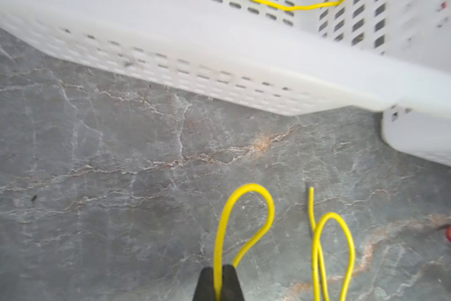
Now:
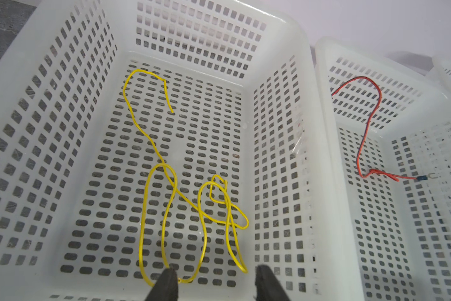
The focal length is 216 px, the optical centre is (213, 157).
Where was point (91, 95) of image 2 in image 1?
out of view
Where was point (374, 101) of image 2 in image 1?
out of view
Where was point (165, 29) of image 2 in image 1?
out of view
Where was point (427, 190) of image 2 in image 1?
out of view
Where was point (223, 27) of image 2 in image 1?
out of view
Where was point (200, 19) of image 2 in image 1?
out of view
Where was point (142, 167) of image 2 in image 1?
out of view
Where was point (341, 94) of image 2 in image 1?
out of view
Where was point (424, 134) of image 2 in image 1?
out of view
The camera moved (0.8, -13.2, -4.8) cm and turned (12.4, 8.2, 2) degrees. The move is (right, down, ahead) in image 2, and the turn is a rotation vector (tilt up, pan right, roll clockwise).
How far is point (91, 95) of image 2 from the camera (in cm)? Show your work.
Same point in image 1: out of view, so can't triangulate
Depth ≈ 23.6 cm
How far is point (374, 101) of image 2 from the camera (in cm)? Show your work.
Same point in image 1: out of view, so can't triangulate
Depth ≈ 35.3 cm
